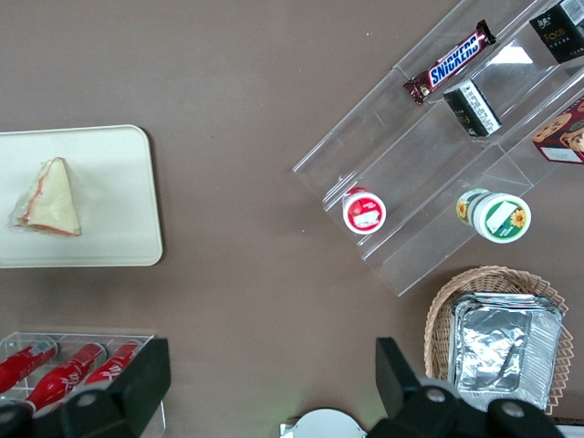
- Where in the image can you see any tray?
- (x=110, y=191)
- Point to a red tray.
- can't see any red tray
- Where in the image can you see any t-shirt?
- not visible
